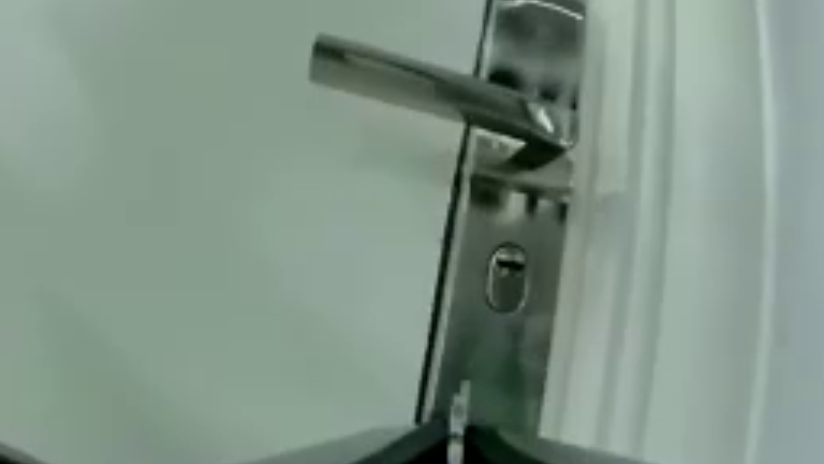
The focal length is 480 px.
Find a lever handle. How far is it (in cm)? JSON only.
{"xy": [420, 85], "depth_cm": 21.0}
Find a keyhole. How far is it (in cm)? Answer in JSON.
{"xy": [503, 285], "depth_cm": 26.2}
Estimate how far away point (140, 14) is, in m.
0.24
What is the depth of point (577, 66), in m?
0.30
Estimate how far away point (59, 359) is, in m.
0.20
